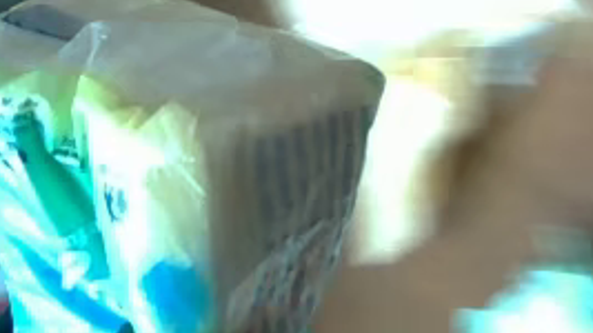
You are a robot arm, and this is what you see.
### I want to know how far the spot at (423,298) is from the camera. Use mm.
roughly 366 millimetres

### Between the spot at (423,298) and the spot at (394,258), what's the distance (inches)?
roughly 1.0 inches

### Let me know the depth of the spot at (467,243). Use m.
roughly 0.317 metres

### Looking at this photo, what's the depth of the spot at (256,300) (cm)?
roughly 7.7 centimetres

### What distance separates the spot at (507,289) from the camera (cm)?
roughly 30.1 centimetres

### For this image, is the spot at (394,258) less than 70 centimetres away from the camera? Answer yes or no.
yes

